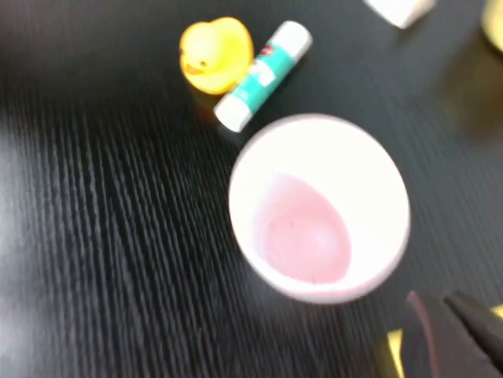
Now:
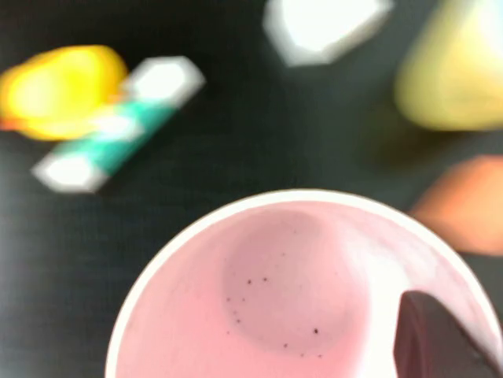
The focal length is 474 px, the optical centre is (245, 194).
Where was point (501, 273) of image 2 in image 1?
out of view
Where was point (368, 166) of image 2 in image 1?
out of view
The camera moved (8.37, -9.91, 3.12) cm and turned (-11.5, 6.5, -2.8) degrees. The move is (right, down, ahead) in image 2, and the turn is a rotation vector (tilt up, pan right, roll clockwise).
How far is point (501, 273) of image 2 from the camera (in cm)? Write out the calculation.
Same point in image 1: out of view, so can't triangulate
Depth ≈ 32.1 cm
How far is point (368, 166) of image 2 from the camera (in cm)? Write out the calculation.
Same point in image 1: out of view, so can't triangulate
Depth ≈ 31.4 cm
